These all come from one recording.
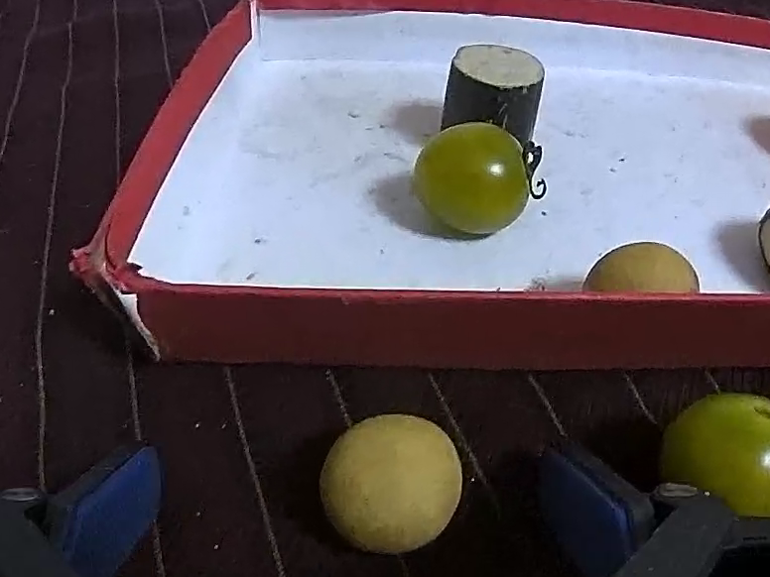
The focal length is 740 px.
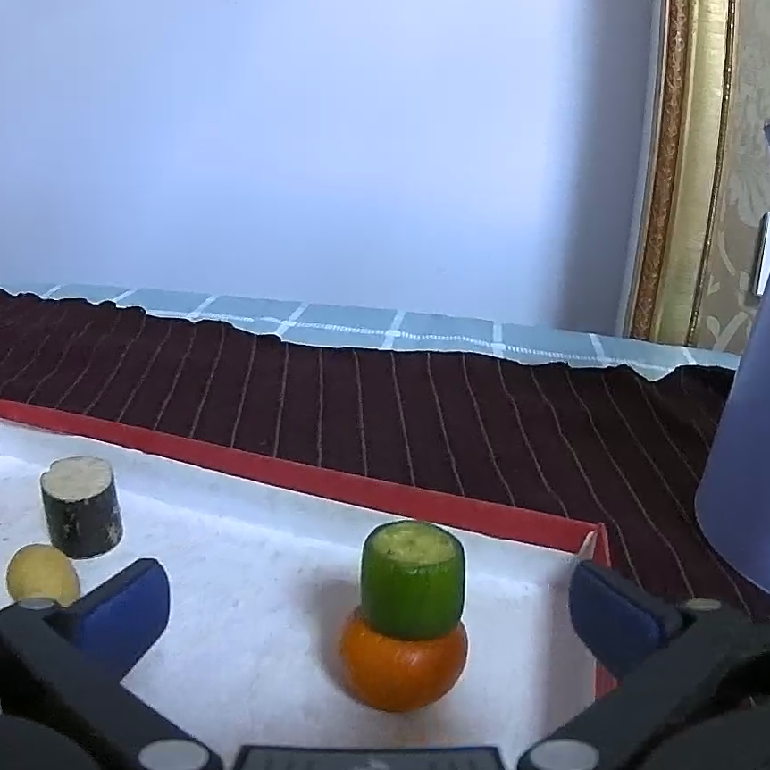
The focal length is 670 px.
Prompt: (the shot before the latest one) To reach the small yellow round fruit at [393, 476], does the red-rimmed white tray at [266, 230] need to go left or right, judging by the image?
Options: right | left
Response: right

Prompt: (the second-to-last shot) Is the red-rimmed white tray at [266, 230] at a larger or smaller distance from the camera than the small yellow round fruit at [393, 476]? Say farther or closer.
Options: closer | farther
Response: farther

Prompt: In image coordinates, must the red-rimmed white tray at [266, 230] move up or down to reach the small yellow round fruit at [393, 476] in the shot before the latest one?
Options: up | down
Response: down

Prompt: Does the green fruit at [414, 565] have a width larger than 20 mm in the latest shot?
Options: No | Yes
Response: Yes

